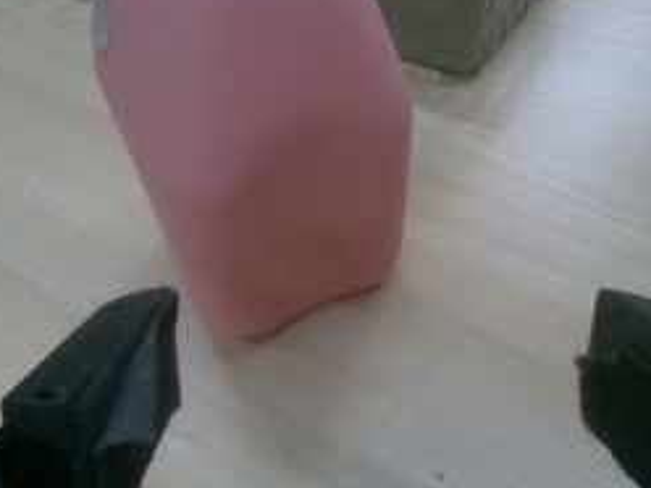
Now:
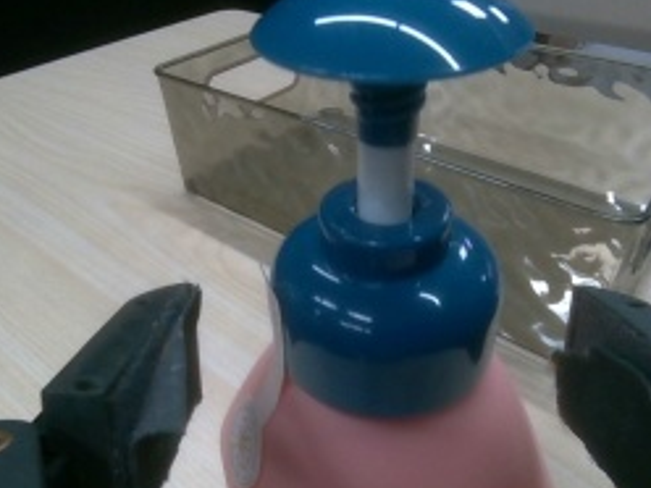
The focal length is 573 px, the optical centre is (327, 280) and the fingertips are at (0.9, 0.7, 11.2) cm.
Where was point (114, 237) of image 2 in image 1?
[0, 17]
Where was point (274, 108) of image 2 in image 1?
out of view
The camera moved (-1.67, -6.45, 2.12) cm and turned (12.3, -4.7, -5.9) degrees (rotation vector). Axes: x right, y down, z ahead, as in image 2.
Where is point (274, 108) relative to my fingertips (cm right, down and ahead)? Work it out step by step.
In image 1: out of view, so can't triangulate
Depth ≈ 26.5 cm
Right of the camera = (x − centre x) × depth / focal length = (274 − 327) × 26.5 / 573 = -2.5 cm
Down from the camera = (y − centre y) × depth / focal length = (108 − 280) × 26.5 / 573 = -8.0 cm
From the fingertips = (right, down, depth) − fingertips = (-2.5, -8.0, 26.5) − (0.9, 0.7, 11.2) = (-3.4, -8.7, 15.3) cm
Between the fingers? no
